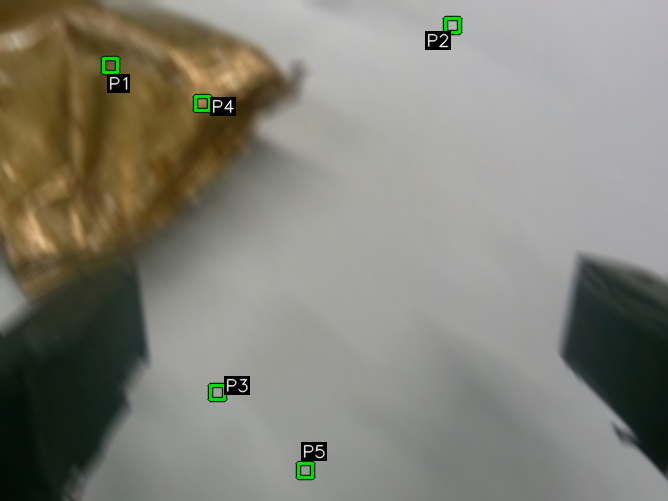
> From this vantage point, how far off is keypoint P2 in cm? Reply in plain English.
About 17.8 centimeters.
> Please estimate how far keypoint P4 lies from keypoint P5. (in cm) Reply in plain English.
Around 9.4 centimeters, point to point.
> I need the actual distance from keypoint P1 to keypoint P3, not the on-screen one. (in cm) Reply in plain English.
Just about 9.0 centimeters.
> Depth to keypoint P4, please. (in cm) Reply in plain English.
Keypoint P4 sits about 11.6 centimeters away.
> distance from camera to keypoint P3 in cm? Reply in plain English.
Looks like 11.8 centimeters.
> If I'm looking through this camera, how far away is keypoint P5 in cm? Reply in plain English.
The depth is 11.1 centimeters.
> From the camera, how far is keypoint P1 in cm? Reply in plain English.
The camera is 11.9 centimeters from keypoint P1.
